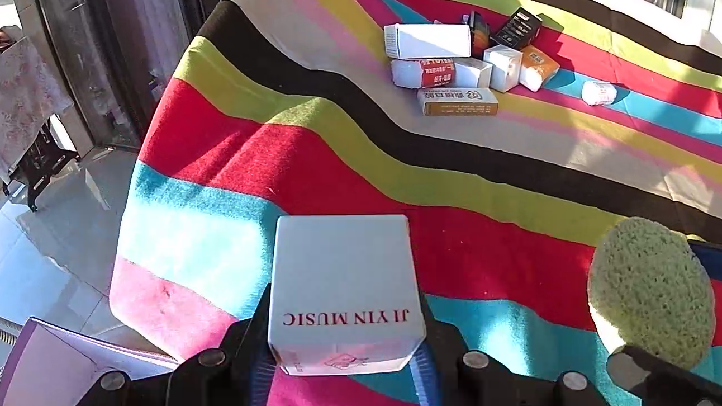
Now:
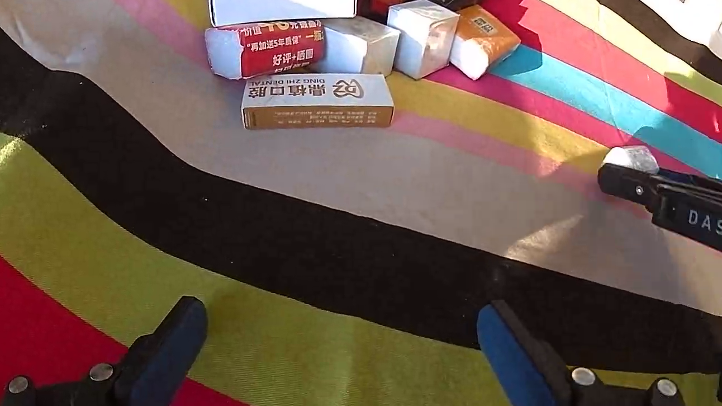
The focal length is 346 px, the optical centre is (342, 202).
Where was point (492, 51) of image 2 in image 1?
[543, 73]
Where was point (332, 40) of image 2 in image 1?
[458, 70]
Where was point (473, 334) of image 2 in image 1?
[558, 193]
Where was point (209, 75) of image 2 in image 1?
[394, 86]
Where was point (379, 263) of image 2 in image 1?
[509, 166]
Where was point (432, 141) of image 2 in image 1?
[519, 121]
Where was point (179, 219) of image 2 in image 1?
[409, 150]
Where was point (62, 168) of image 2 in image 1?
[350, 116]
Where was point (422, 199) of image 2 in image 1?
[521, 144]
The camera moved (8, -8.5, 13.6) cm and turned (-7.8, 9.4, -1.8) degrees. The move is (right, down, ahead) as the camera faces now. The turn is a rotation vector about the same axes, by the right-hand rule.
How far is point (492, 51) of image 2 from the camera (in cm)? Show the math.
Same point in image 1: (543, 73)
Lens distortion: too large to triangulate
Depth: about 21.7 cm
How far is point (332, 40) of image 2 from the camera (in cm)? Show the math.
Same point in image 1: (458, 70)
Lens distortion: too large to triangulate
Depth: about 18.6 cm
